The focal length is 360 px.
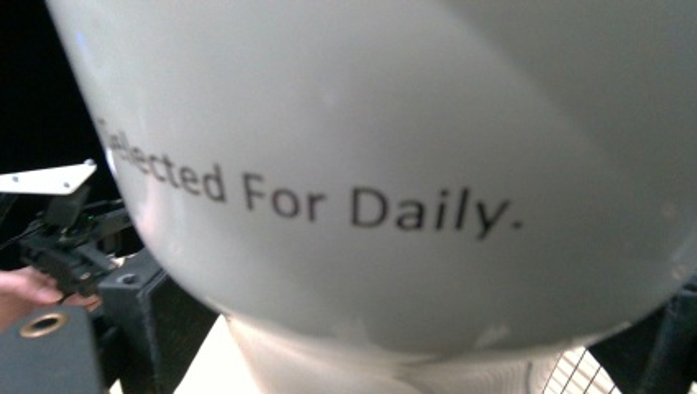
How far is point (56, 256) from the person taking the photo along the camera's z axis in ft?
1.032

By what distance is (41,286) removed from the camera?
32.7 centimetres

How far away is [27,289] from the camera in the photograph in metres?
0.320

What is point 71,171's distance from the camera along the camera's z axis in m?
0.339

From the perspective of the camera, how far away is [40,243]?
0.318 m

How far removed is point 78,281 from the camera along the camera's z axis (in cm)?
30.9

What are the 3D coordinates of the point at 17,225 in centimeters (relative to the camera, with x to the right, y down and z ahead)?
(-29.0, 2.5, 31.1)

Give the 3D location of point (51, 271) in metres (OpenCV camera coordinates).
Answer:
(-0.266, 0.067, 0.318)

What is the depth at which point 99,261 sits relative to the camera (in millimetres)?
324

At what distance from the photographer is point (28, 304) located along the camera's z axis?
329mm

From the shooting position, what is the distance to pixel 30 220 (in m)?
0.316

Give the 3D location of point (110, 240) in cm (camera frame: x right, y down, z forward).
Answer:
(-25.0, 4.6, 37.5)
